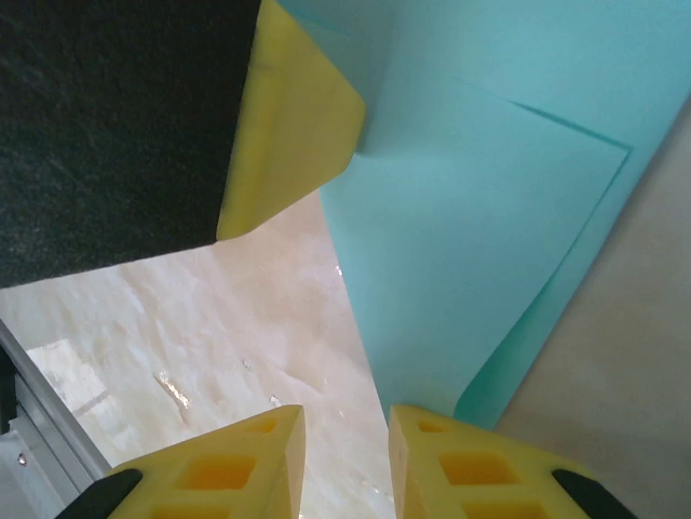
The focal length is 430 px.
How far is point (265, 479) away from point (283, 478), in centimeters?
Answer: 0.7 cm
Point (317, 463) or point (430, 461), farther from camera?
A: point (317, 463) B: point (430, 461)
Answer: A: point (317, 463)
For this image, determine the depth of point (634, 163).
A: 11.4 cm B: 6.8 cm
Answer: B: 6.8 cm
From the camera, how far is point (560, 395)?
A: 4.2 cm B: 2.1 cm C: 8.2 cm D: 15.9 cm
Answer: C: 8.2 cm
Work out how far point (639, 81) is from the camera's viewpoint.
A: 26.9 cm B: 6.6 cm C: 10.5 cm D: 16.8 cm
Answer: B: 6.6 cm
i need the depth for point (265, 479)
A: 6.1 cm B: 40.0 cm C: 21.4 cm D: 11.5 cm
Answer: A: 6.1 cm
What's the camera depth reading for point (283, 478)?
A: 3.5 cm B: 6.8 cm
Answer: B: 6.8 cm
